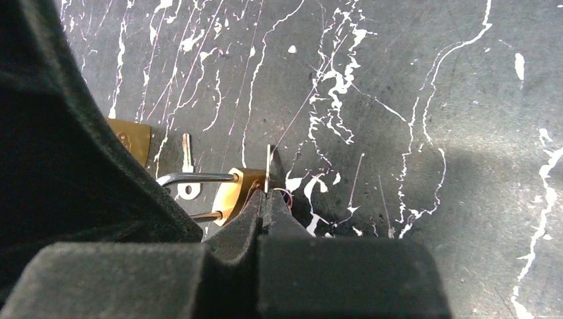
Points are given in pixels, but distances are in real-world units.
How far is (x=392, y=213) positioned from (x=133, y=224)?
0.10m

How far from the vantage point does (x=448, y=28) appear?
123mm

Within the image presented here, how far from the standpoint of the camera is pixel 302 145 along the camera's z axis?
15.2cm

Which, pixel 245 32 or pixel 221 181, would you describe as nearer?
pixel 221 181

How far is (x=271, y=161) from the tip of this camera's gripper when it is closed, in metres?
0.02

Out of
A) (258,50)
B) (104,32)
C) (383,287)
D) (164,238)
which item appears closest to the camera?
(383,287)

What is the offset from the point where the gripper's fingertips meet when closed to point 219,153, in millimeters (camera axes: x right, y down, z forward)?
(-31, -23, 29)

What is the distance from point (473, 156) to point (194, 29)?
18.2 cm

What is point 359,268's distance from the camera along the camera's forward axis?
3.2 centimetres

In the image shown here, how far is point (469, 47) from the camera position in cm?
11.9

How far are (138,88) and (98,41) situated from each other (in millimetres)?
78

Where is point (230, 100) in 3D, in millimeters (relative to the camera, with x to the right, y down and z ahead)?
(-32, -38, 177)

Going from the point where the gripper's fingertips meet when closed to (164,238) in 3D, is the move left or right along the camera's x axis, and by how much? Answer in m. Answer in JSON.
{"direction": "left", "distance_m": 0.030}

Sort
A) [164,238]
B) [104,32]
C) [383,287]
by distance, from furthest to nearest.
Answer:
[104,32] → [164,238] → [383,287]

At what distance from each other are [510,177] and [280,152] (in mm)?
102

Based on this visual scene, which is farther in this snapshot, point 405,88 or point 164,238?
point 405,88

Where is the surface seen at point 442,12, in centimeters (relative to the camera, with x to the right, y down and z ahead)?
(7.0, -6.5, 12.5)

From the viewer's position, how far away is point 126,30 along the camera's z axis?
0.765 ft

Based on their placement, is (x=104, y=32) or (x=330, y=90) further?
(x=104, y=32)

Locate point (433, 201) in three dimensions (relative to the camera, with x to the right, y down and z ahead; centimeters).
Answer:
(6.4, 1.7, 12.2)

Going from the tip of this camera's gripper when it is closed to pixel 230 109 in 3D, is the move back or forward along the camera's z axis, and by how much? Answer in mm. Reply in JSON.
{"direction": "forward", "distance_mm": 27}

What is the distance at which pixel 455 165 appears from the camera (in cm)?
11.9

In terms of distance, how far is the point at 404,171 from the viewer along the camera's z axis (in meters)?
0.13

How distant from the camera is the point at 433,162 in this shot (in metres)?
0.12

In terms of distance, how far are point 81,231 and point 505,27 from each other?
161 mm

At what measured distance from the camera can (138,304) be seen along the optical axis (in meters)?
0.03

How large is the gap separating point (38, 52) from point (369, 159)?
0.401 ft
